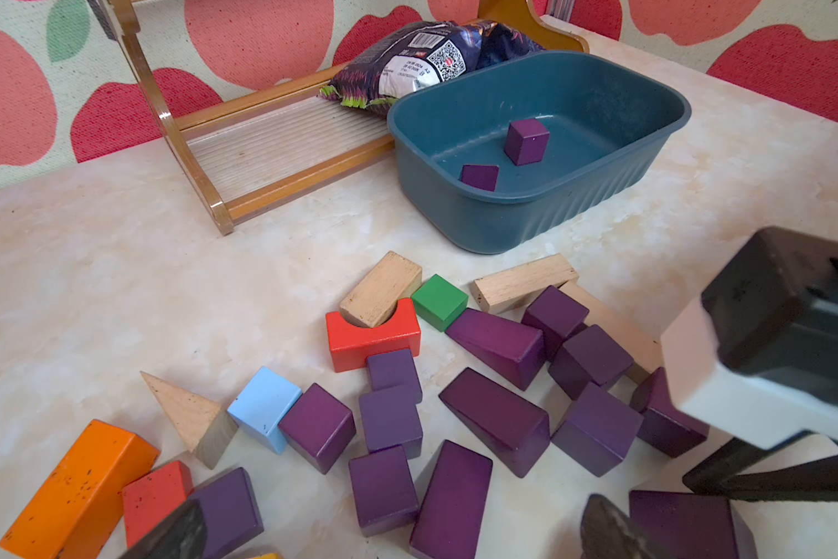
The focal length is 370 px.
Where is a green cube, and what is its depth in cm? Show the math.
Location: (438, 302)
Edge pixels: (419, 288), (458, 316)
Apparent span = √((458 − 419)² + (316 − 288)²) = 48 px
Physical span ≈ 3.4 cm
Depth = focal length × physical span ÷ apparent span = 370 × 3.4 ÷ 48 = 26.2 cm
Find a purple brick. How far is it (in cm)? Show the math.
Location: (496, 421)
Edge pixels: (479, 438), (520, 397)
Apparent span = √((520 − 479)² + (438 − 397)²) = 58 px
Physical span ≈ 3.2 cm
Depth = focal length × physical span ÷ apparent span = 370 × 3.2 ÷ 58 = 20.4 cm
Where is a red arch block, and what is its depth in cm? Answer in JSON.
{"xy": [373, 336], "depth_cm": 23.1}
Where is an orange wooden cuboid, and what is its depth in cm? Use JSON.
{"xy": [76, 496], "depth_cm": 18.0}
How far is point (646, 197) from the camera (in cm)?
34.5
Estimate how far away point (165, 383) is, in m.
0.213
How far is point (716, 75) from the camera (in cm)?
53.2
